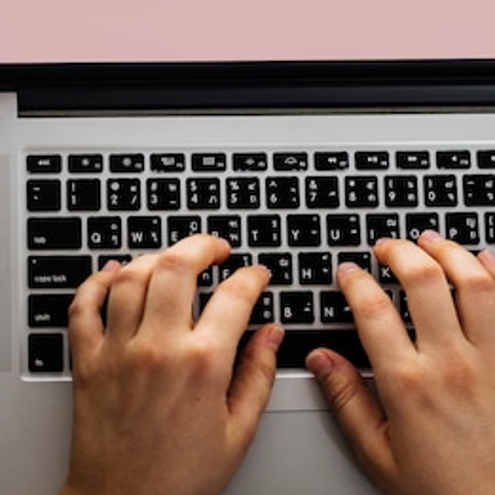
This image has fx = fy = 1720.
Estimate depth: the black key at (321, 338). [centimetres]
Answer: 81 centimetres
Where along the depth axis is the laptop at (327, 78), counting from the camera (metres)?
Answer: 0.83 metres
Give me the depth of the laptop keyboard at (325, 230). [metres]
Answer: 0.82 metres
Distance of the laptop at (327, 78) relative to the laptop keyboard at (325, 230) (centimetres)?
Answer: 7 centimetres
